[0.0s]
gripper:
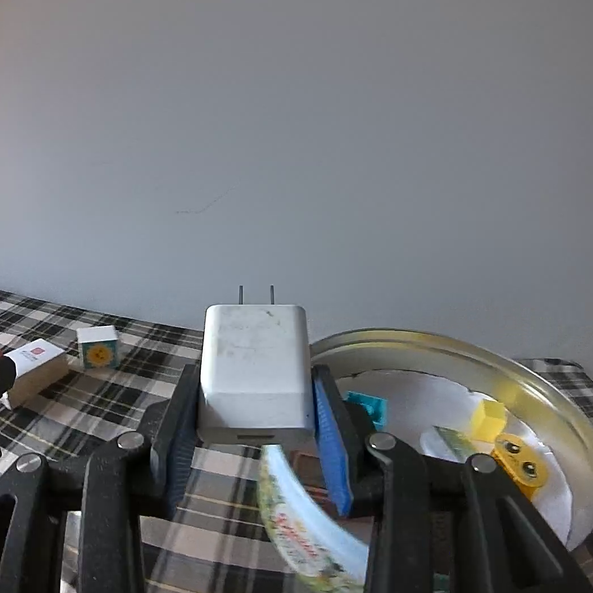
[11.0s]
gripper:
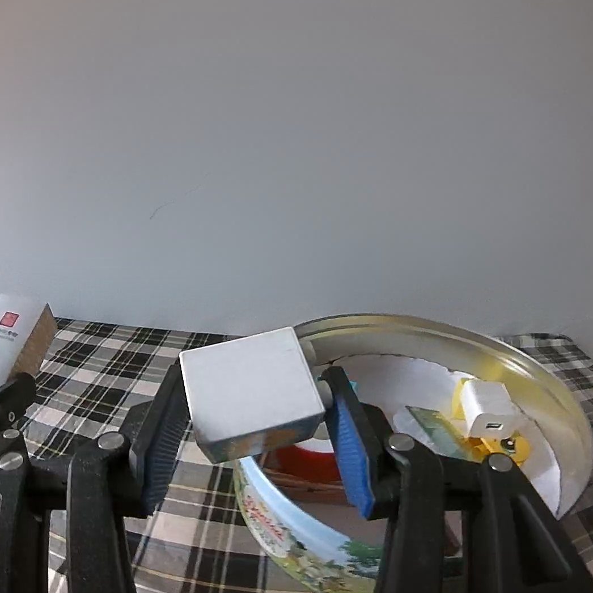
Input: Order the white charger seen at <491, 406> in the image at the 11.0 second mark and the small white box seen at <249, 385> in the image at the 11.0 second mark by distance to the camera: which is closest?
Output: The small white box.
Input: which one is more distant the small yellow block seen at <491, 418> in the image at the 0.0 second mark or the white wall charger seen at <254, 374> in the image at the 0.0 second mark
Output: The small yellow block.
